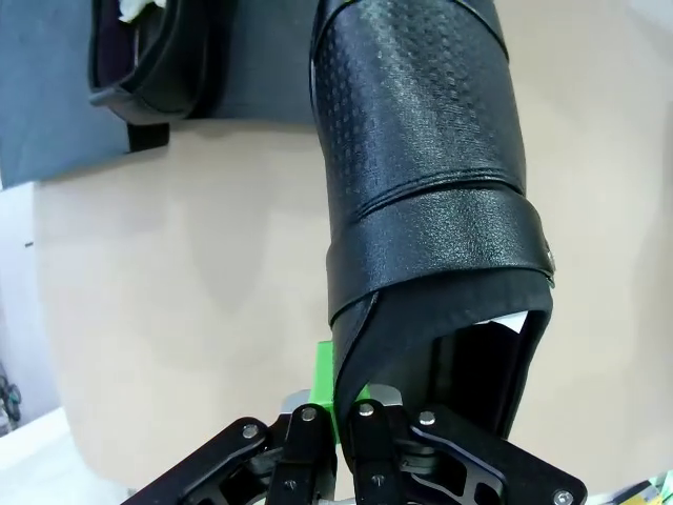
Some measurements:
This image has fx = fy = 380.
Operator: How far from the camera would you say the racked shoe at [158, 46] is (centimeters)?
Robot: I'd say 17.2 centimeters.
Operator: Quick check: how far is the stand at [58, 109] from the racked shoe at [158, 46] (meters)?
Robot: roughly 0.192 meters
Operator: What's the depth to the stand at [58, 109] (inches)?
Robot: The depth is 10.6 inches.
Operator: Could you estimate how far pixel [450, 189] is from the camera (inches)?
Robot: I'd say 3.9 inches.
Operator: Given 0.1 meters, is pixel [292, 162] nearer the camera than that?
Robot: No.
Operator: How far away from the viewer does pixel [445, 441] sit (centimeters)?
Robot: Close to 8.7 centimeters.
